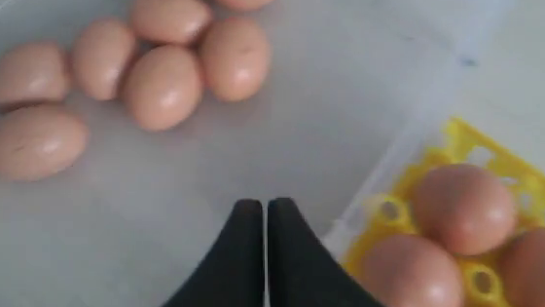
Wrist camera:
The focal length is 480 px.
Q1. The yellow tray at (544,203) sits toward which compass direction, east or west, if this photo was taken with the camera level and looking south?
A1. West.

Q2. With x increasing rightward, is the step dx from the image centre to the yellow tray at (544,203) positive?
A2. Yes.

